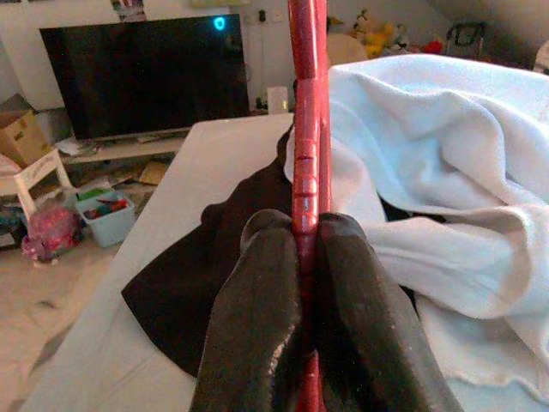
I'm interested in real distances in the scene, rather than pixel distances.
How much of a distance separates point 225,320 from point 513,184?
0.20 meters

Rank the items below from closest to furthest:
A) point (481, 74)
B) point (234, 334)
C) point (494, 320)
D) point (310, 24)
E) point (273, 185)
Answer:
point (234, 334) < point (310, 24) < point (494, 320) < point (481, 74) < point (273, 185)

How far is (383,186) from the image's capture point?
0.805 ft

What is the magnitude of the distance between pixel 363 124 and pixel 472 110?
0.220 feet

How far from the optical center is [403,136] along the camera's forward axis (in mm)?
244

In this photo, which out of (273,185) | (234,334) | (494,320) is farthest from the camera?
(273,185)

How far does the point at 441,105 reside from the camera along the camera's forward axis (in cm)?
22.1

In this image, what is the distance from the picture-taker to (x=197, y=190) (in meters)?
0.42

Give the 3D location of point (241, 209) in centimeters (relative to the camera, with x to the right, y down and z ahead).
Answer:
(-3.1, 0.4, 30.0)

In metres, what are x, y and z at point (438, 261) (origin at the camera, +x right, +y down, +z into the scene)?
(0.084, 0.029, 0.179)

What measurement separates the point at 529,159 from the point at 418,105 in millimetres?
72

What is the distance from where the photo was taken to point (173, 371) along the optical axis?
202 millimetres

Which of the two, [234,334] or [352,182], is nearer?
[234,334]

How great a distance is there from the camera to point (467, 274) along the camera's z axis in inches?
6.76

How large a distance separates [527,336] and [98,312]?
10.17 inches

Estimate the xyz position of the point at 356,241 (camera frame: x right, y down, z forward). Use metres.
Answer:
(0.017, 0.008, 0.074)

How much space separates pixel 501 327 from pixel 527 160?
9.2 cm

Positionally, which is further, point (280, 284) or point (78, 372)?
point (78, 372)

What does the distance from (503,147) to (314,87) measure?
6.24 inches

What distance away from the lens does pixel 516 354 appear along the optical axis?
0.18 meters

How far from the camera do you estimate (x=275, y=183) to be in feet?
1.05

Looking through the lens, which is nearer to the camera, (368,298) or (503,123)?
(368,298)

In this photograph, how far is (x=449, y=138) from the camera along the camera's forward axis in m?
0.23
